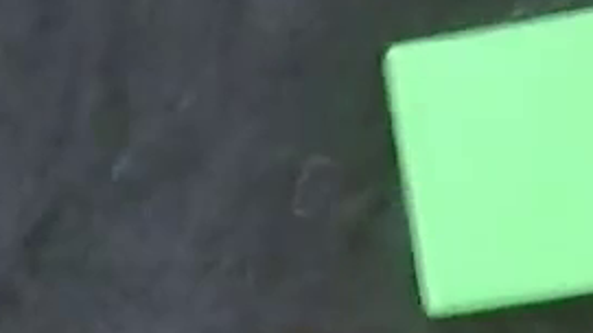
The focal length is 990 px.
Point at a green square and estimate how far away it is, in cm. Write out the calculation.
Location: (545, 156)
Endpoints: (525, 22), (568, 295)
Apparent size = sqrt((568 - 525)**2 + (295 - 22)**2) = 276 px
True size ~ 3.5 cm
Depth = focal length * true size / apparent size = 990 * 3.5 / 276 = 12.6 cm
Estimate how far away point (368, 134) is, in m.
0.135
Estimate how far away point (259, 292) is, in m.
0.137
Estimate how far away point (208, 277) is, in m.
0.138
